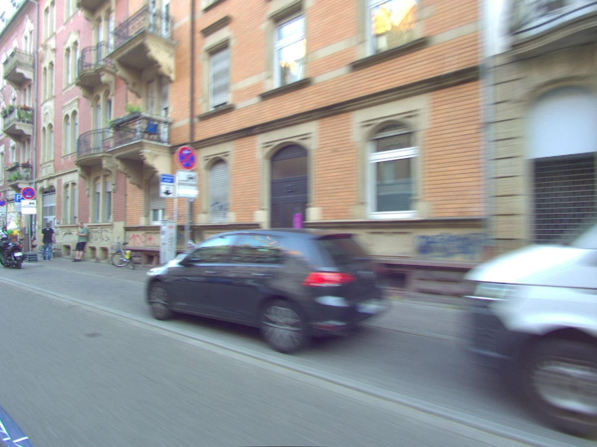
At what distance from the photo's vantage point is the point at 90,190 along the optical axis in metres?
16.8

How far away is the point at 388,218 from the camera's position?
7.71m

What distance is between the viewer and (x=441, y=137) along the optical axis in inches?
278

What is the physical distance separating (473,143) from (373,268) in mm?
3561

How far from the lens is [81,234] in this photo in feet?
54.6

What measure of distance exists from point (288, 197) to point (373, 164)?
247cm

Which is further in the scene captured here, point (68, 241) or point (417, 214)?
point (68, 241)

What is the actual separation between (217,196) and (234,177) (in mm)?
1149

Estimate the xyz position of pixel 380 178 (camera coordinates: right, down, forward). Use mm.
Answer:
(1847, -983, 8457)

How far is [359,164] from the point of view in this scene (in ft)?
26.8

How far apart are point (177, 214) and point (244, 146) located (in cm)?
358

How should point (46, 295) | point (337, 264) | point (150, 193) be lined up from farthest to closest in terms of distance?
point (150, 193) → point (46, 295) → point (337, 264)

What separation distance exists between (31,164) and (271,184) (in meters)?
21.0

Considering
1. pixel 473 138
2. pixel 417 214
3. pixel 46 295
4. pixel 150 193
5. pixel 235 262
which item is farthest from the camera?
pixel 150 193

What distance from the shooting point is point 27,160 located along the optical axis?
23.8 meters

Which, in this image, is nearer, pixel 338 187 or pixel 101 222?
pixel 338 187

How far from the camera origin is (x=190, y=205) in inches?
469

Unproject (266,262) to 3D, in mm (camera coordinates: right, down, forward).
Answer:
(-378, 449, 4425)

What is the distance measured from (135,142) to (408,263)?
11143 millimetres

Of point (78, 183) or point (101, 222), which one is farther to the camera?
point (78, 183)

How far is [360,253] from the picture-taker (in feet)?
15.2

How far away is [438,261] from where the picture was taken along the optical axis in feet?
22.9

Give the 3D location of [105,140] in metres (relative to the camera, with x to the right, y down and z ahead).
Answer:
(-8.36, -3.48, 15.82)
